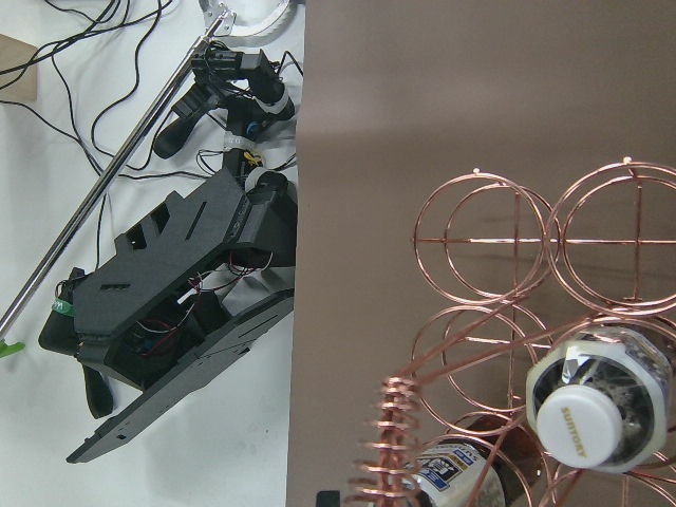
In this image, which is closer: the basket at 390,437 or the white cap at 583,415?
white cap
Between the basket at 390,437 and the white cap at 583,415, how far is it? Report lengths in metres. Number only.
0.103
In three-dimensional space, how far apart are the spot at 308,111 and the spot at 293,368? Report lengths in metres. Number only.
0.276
Distance of the spot at 487,188 from camera < 0.2 meters? Answer yes or no.
No
which is deeper the spot at 604,225 or the spot at 293,368
spot at 293,368
Which is farther away in this picture, the spot at 513,313 or the spot at 308,111?
spot at 308,111
how much deeper in the frame is the spot at 4,123 than the spot at 348,264
Report lengths in metres. Number only.
0.365
